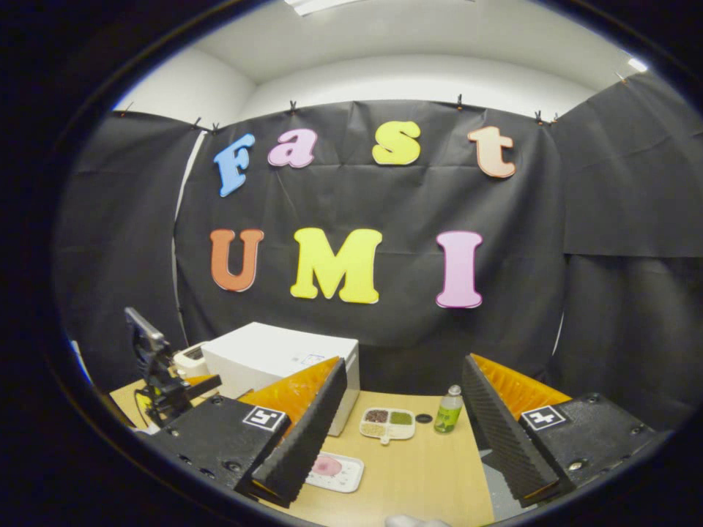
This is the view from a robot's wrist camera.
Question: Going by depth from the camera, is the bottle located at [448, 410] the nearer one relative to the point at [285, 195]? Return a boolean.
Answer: True

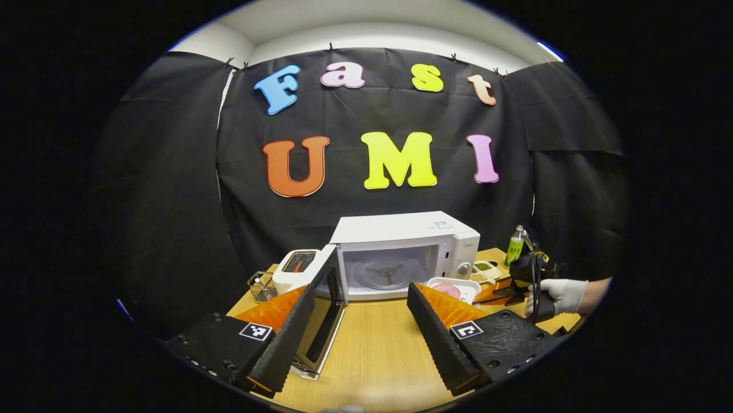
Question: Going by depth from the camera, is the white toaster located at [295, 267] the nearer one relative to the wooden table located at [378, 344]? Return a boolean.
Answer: False

